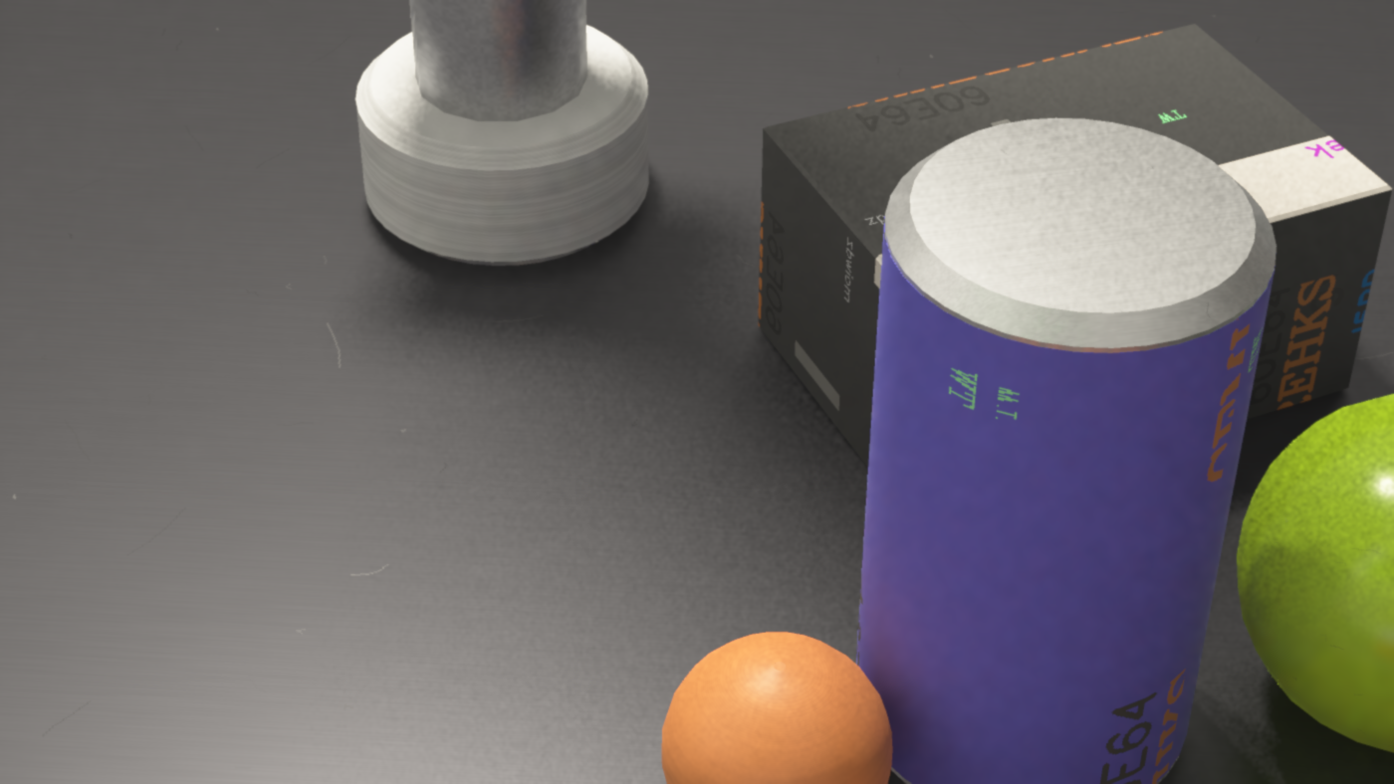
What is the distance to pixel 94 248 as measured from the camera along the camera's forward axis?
611 millimetres

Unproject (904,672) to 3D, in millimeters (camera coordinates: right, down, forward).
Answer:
(39, 52, 451)

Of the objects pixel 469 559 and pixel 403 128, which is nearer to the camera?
pixel 469 559

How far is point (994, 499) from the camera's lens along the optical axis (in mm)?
411

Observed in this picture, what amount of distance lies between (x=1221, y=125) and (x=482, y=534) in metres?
0.191

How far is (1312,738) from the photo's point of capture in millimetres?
482

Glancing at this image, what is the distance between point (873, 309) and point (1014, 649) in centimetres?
11.0

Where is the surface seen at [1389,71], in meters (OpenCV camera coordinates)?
(0.194, -0.090, 0.680)

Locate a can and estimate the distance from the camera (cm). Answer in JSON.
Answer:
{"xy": [1054, 449], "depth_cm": 40.1}

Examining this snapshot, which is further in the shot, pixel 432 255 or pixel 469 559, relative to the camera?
pixel 432 255

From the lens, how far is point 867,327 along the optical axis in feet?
1.721

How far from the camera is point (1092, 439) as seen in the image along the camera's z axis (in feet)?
1.308

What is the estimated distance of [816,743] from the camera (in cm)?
43.0

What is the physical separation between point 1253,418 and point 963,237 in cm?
18.0

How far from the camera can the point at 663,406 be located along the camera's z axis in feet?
1.845

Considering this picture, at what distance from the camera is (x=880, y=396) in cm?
42.8

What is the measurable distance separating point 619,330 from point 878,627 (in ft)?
0.501

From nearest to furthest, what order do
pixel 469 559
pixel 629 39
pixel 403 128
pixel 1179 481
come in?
pixel 1179 481 → pixel 469 559 → pixel 403 128 → pixel 629 39
